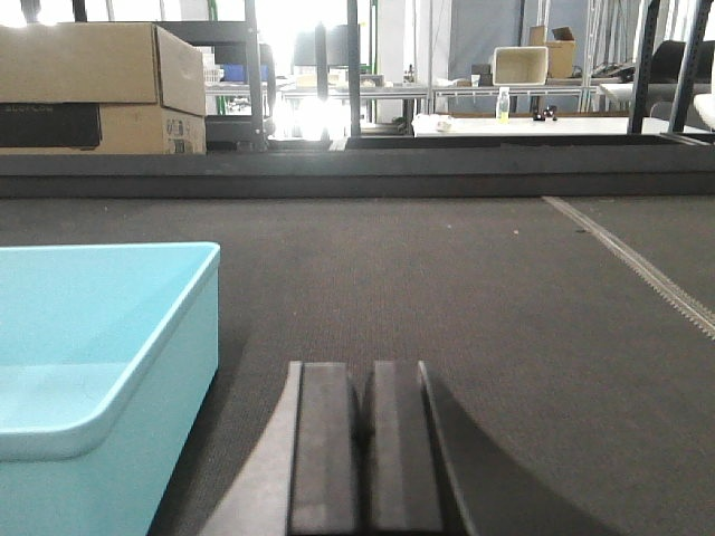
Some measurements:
Camera-to-surface at (545, 472) range? Answer in a sentence.
Seen from the camera, the surface at (545, 472) lies at a depth of 33.8 centimeters.
So how far away from us is the surface at (550, 442) in this picture? Answer in a sentence.
From where the picture was taken, the surface at (550, 442) is about 36.4 centimeters away.
So how far away from us is the surface at (641, 288) in this picture? Answer in a sentence.
The surface at (641, 288) lies at roughly 59.9 centimeters from the camera.
I'm trying to figure out if the surface at (86, 300) or the surface at (250, 261) is closer to the camera. Which? Answer in a sentence.
The surface at (86, 300) and the surface at (250, 261) differ in depth, and the closer of them is the surface at (86, 300).
